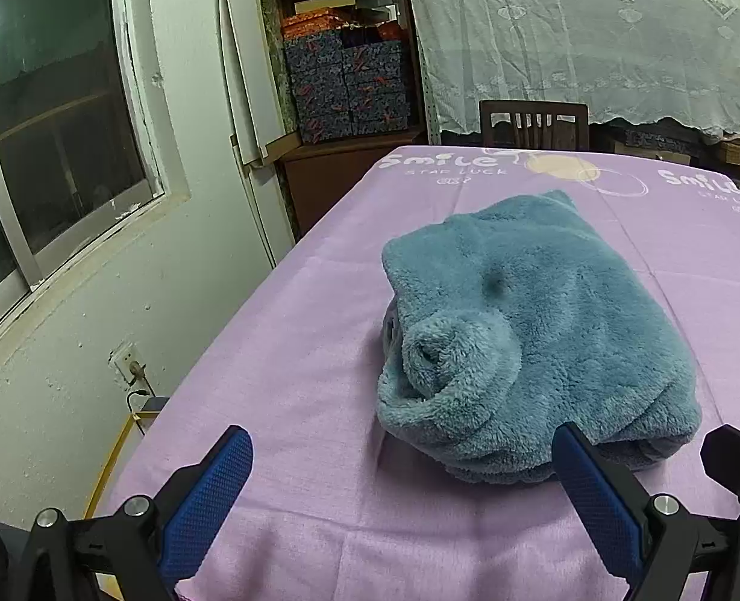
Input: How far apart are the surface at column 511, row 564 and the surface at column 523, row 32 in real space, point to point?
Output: roughly 131.7 centimetres
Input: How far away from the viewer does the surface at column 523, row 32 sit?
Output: roughly 88.5 centimetres
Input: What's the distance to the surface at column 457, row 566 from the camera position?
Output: roughly 13.5 centimetres
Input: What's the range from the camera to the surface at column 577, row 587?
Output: roughly 10.9 centimetres
